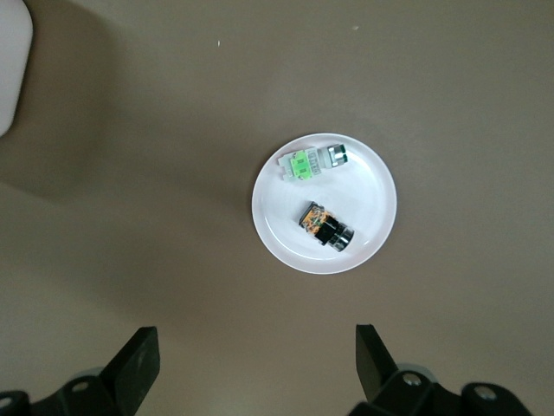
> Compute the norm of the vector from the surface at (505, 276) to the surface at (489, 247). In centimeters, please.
4.9 cm
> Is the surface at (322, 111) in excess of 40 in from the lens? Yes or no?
no
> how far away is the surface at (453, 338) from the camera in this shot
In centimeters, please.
47.6 cm
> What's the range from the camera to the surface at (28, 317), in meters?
0.511 m
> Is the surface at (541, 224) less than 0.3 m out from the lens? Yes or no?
no
